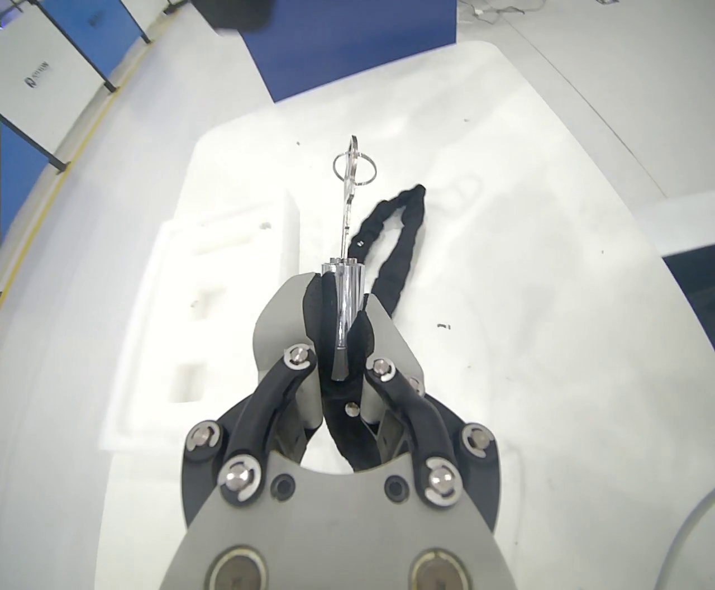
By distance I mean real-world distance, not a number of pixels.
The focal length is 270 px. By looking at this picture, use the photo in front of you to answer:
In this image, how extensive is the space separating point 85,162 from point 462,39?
3.234m

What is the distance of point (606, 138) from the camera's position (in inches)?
37.98

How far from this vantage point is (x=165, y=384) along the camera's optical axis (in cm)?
27.7

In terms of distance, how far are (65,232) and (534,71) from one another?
3.155 m

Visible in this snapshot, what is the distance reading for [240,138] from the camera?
1.672 feet

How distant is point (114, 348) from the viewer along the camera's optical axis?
1.221 m

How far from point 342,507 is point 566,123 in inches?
62.20

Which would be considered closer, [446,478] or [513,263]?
[446,478]

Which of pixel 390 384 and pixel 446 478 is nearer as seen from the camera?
pixel 446 478

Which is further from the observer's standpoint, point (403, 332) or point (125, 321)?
point (125, 321)

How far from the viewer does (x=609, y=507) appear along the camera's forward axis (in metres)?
0.165

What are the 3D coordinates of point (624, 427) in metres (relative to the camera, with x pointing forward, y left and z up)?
(0.182, -0.212, -0.095)

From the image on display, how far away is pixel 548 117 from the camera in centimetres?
32.5

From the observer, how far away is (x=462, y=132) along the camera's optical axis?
35.5cm

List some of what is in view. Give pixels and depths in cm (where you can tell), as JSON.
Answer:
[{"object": "key", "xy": [349, 190]}, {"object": "lock barrel", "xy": [344, 276], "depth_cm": 11.0}]

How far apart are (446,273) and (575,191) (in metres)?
0.169

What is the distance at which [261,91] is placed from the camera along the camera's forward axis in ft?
6.015

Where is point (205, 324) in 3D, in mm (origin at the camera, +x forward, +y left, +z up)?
(298, 154, -28)
